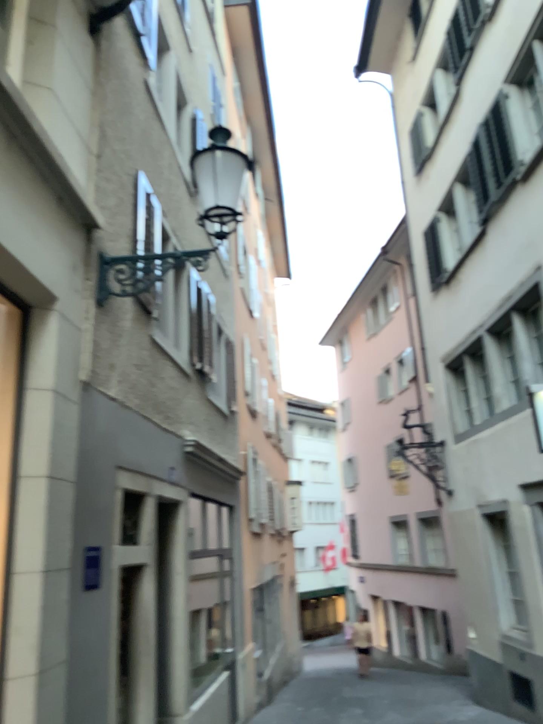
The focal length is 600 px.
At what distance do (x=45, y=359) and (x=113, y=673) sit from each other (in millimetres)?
2344

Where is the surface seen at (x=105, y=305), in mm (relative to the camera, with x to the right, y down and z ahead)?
(-1280, -416, 4570)

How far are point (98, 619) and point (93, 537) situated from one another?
0.56 metres

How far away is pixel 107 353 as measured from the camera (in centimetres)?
457

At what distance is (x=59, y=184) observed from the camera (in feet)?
13.0

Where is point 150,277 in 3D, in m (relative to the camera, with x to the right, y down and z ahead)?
(-0.98, -0.66, 4.78)

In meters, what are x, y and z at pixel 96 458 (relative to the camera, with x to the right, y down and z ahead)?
(-1.26, 0.70, 4.28)

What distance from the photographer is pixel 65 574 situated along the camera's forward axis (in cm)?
367

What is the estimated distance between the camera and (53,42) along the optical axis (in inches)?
171

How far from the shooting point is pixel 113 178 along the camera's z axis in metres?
4.87

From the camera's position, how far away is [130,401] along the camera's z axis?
4.80 metres

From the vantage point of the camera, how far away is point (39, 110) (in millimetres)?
3936

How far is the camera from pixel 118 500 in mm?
4652

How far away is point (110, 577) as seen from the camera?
4.38m
